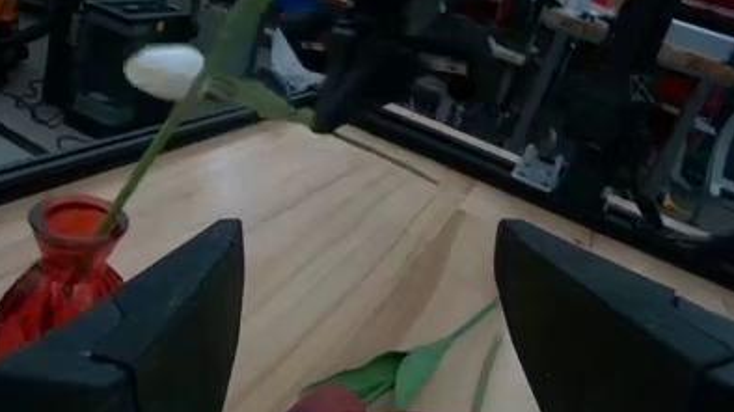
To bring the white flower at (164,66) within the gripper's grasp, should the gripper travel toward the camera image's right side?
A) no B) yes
A
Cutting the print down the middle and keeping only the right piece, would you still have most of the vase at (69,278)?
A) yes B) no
B
